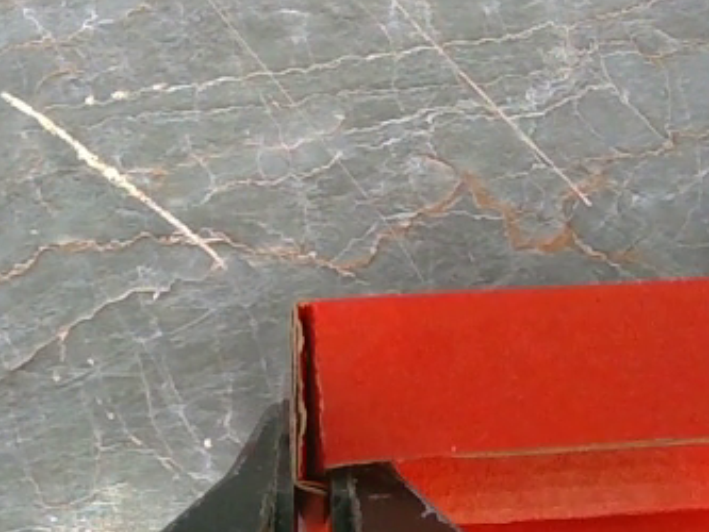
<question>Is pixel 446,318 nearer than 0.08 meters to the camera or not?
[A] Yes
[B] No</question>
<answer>B</answer>
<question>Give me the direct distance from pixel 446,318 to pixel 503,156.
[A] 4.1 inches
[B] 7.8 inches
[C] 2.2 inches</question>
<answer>A</answer>
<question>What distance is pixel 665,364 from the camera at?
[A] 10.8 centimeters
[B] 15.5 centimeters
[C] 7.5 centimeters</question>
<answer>A</answer>
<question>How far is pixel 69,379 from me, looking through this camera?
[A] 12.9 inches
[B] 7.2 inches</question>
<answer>B</answer>
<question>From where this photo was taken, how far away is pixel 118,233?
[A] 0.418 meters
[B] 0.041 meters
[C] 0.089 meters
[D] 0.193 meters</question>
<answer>D</answer>
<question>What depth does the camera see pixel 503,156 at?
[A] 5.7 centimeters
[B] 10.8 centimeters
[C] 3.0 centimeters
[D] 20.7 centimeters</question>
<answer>D</answer>
